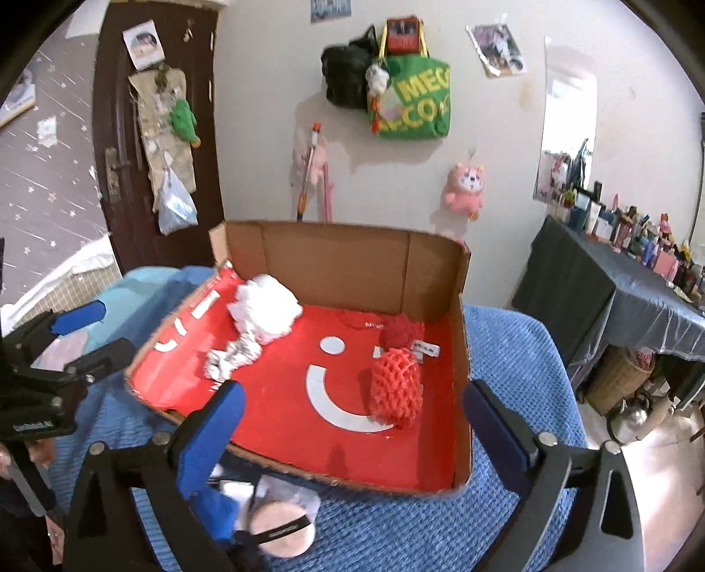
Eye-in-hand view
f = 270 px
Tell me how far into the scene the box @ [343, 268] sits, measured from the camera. 37.3 cm
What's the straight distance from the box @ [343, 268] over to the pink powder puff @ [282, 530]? 32.2 cm
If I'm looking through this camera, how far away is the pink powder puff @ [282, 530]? 15.8 cm
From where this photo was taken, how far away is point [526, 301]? 114.8 cm
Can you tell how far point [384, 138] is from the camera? 104.7 cm
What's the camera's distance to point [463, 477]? 15.7 cm
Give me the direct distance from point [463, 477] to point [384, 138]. 125.3 cm
